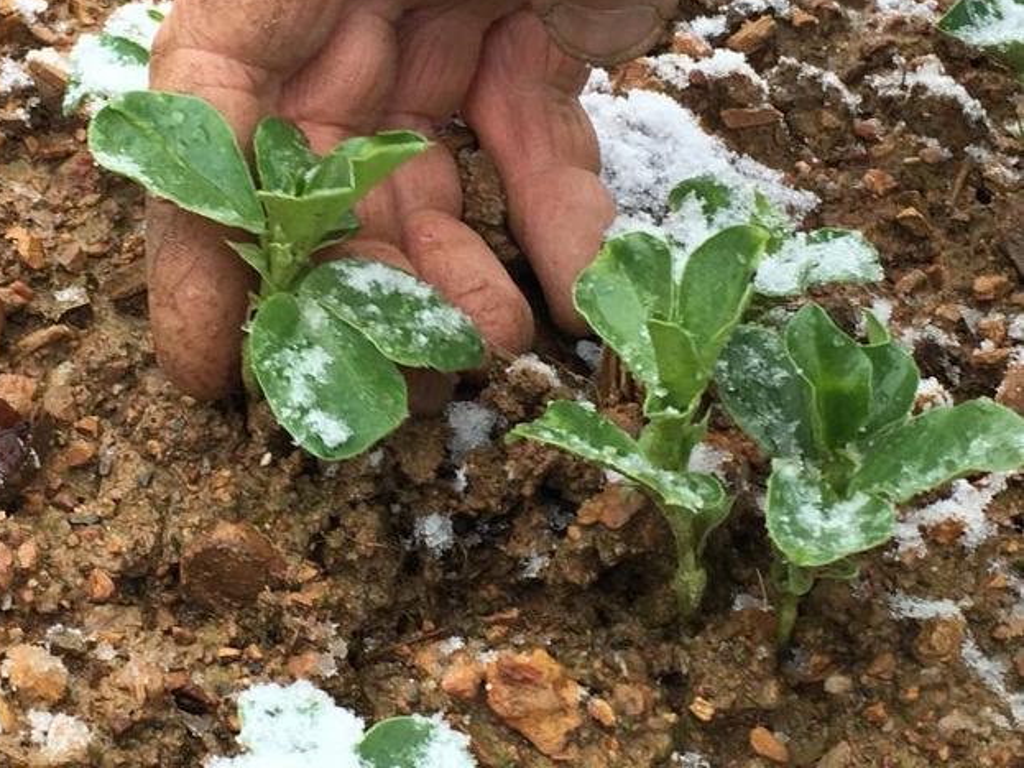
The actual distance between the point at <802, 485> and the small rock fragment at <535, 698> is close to 5 cm.
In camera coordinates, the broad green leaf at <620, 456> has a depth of 33 cm.
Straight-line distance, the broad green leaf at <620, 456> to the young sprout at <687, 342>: 2 cm.
